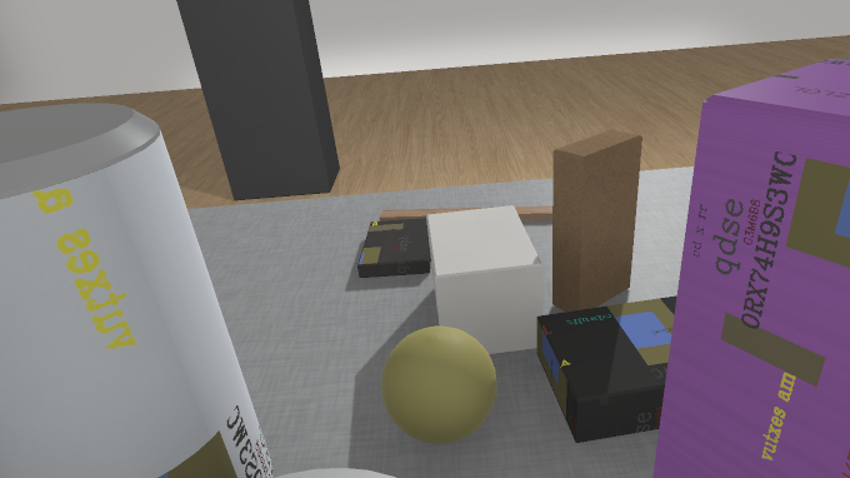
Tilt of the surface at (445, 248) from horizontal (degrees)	0
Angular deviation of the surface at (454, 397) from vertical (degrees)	25
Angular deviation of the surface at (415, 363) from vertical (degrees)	56
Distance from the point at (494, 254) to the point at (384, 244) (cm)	11
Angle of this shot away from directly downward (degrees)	64
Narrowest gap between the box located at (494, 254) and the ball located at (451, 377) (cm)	2
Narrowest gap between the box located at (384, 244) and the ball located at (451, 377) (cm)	10
